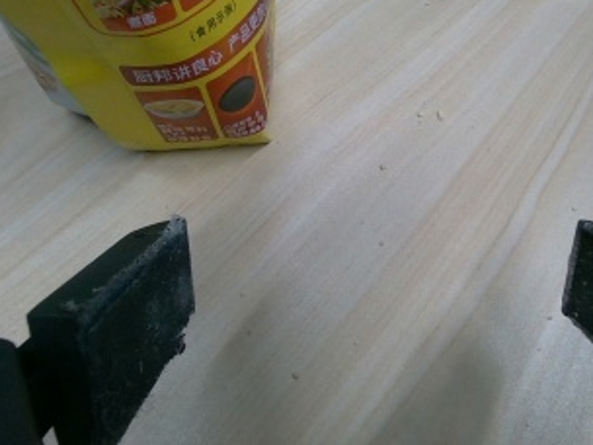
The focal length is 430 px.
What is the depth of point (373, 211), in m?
0.139
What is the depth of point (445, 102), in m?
0.165
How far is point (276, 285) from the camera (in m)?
0.125
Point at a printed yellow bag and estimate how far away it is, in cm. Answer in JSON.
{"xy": [145, 49], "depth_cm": 9.6}
